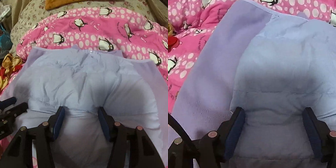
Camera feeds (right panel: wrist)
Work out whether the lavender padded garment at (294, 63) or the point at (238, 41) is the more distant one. My answer is the point at (238, 41).
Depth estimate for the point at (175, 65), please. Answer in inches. 8 inches, roughly.
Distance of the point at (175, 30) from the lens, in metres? 0.31 metres from the camera.
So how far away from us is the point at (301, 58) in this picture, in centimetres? The camera is 12 centimetres from the point at (301, 58).
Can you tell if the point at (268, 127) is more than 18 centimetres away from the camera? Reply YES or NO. NO
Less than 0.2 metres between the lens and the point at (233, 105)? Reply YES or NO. YES
